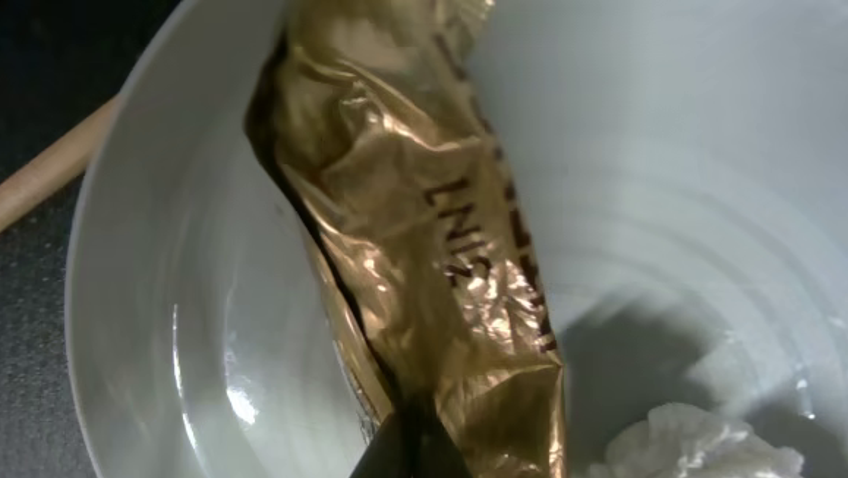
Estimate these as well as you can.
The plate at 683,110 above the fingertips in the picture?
yes
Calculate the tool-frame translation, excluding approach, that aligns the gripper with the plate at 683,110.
right: 0.043 m, up: 0.062 m
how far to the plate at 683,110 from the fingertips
0.076 m
